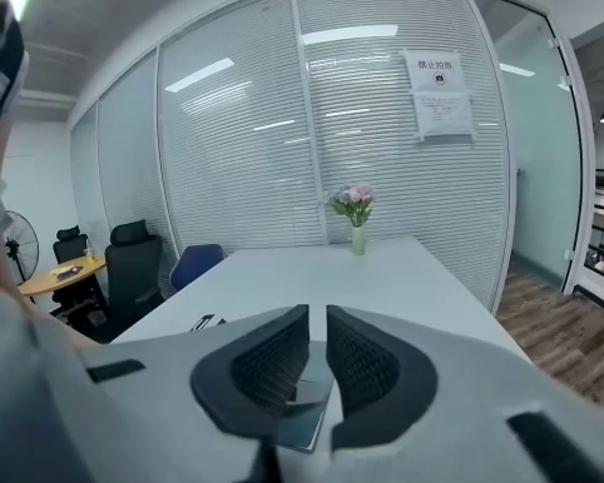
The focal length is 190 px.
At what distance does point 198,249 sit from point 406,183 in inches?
49.01

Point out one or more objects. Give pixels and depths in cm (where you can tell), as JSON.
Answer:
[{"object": "blue chair", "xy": [196, 263], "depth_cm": 107.4}, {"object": "vase", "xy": [359, 244], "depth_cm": 78.8}, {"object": "black office chair", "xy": [134, 254]}, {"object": "notebook", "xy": [300, 409]}]

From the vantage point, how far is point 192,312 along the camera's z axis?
0.574 meters

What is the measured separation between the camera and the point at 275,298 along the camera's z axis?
1.986 ft

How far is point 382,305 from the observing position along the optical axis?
0.472m

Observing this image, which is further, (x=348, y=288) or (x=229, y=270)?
(x=229, y=270)

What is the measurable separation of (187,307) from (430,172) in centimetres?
118.9

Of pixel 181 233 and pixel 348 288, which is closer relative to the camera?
pixel 348 288

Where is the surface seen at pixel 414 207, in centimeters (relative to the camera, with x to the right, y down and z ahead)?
(56.5, -16.3, 84.5)

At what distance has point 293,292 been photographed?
0.625 meters

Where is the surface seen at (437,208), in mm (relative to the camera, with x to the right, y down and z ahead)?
(693, -153, 814)

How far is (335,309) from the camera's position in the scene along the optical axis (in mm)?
106

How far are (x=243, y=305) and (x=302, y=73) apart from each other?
3.576 ft

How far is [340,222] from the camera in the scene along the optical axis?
3.178 feet

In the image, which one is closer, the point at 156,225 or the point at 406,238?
the point at 406,238

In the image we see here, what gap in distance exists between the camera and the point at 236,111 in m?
0.898

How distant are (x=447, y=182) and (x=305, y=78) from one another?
3.006 feet

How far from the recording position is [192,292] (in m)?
0.703
